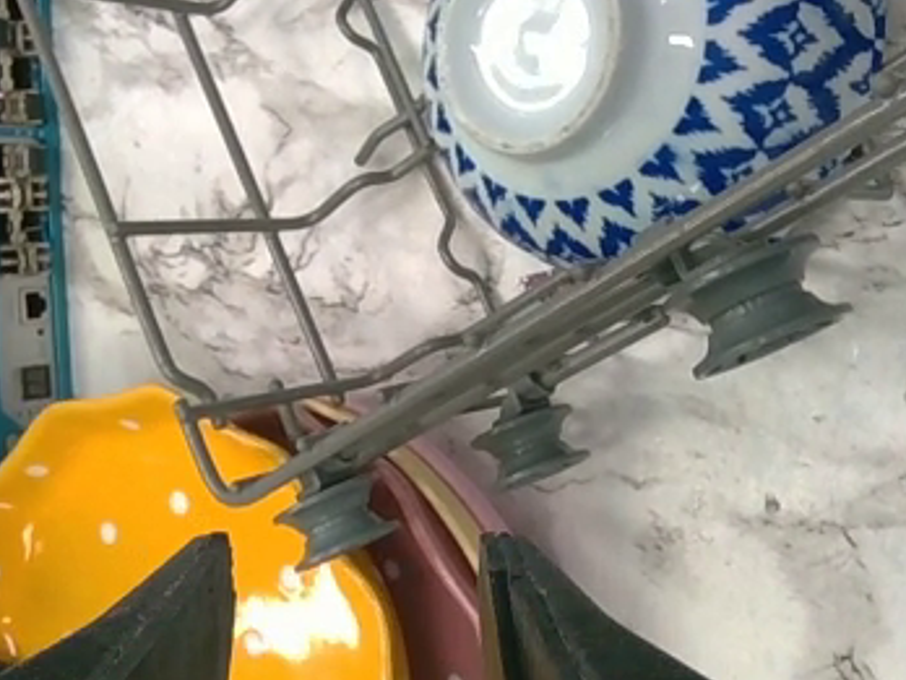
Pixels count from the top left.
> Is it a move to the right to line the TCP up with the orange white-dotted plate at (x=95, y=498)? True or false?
False
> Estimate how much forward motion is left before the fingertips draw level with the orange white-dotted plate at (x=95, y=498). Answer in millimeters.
About 126 millimeters, forward only.
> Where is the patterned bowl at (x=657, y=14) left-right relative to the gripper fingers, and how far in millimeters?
59 millimeters right, approximately.
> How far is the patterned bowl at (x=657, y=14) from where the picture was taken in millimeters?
Its depth is about 209 millimeters.
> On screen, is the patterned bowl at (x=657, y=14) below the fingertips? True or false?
False.
